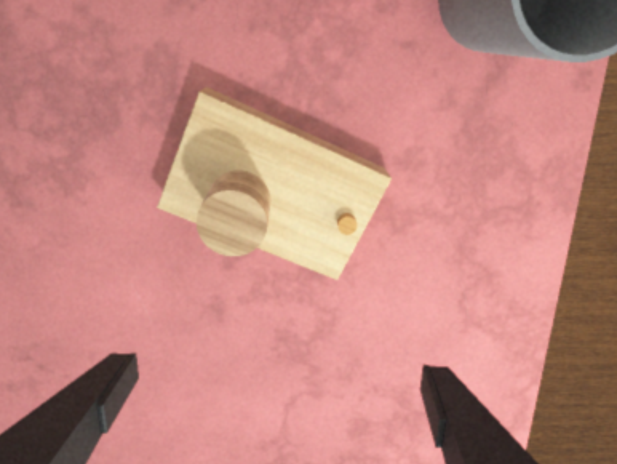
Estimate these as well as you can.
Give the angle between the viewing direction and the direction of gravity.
Roughly 22°.
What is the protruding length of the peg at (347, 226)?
Roughly 0.3 inches.
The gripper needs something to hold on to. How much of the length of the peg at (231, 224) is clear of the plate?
Roughly 1.7 inches.
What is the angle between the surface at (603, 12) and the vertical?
Roughly 0°.
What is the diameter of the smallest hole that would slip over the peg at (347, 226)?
Roughly 0.5 inches.
